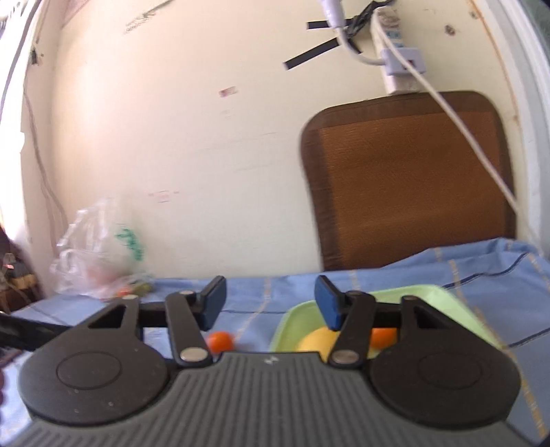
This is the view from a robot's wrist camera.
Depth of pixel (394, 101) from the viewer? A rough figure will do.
Depth: 0.34 metres.
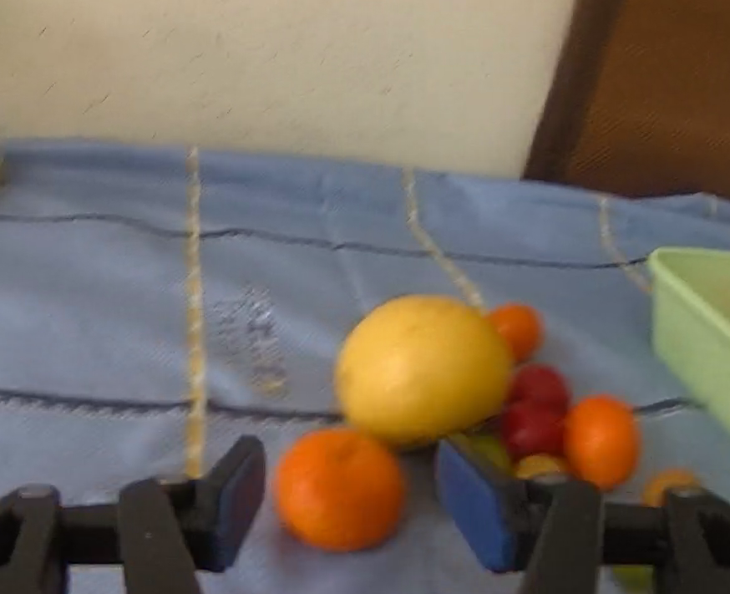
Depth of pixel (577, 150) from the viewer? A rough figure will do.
Depth: 0.48 metres.
